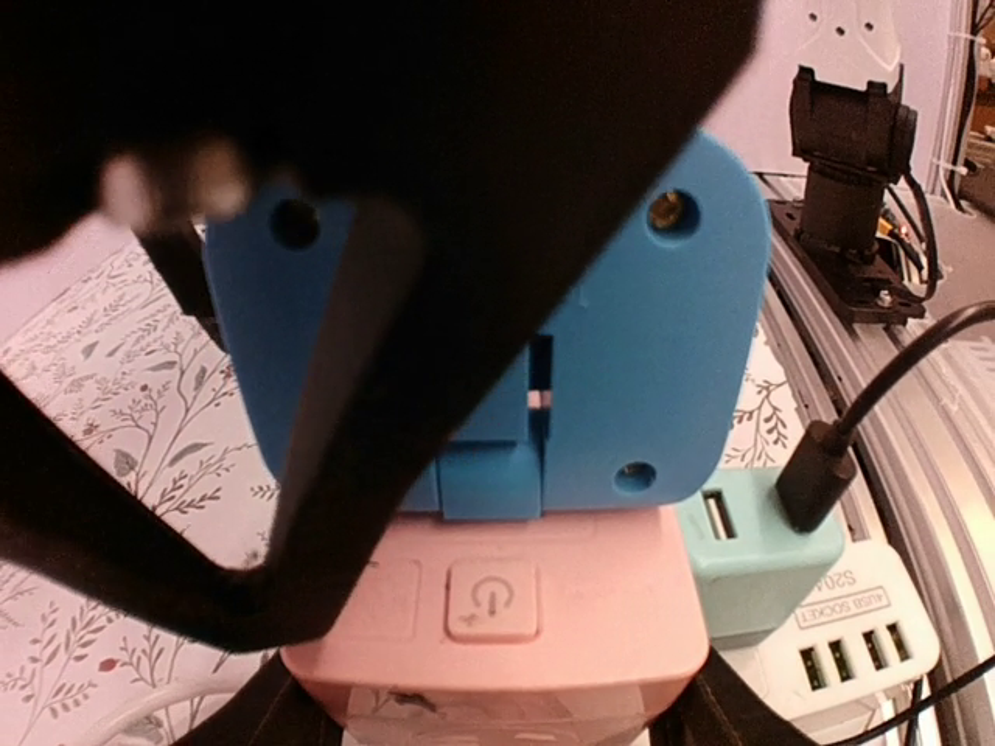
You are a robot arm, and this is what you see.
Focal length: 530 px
Operator: how far left or right do the fingers have to go to be in line with the white power strip at 858,637
I need it in mm. Reply in plain English.
Robot: Compared with the fingertips, the white power strip at 858,637 sits off to the side by 95 mm to the right.
Operator: Test item: indicate whether the teal USB charger at 757,568 is located left or right of the gripper. Reply in plain English.
Robot: The side of the gripper that the teal USB charger at 757,568 is on is the right.
Operator: Is moving up or moving down in the wrist cam view what aims the gripper at the teal USB charger at 757,568? Reply in plain English.
Robot: In my own camera frame, to point at the teal USB charger at 757,568 I have to go up.
Operator: Should the arm shift up or down, in the image from its camera, to be aimed at the white power strip at 858,637? Reply in plain English.
Robot: To point right at the white power strip at 858,637, the image-frame shift for the gripper is down.
Operator: What is the depth value of the white power strip at 858,637 in mm? Reply in plain English.
Robot: The depth of the white power strip at 858,637 is 103 mm.
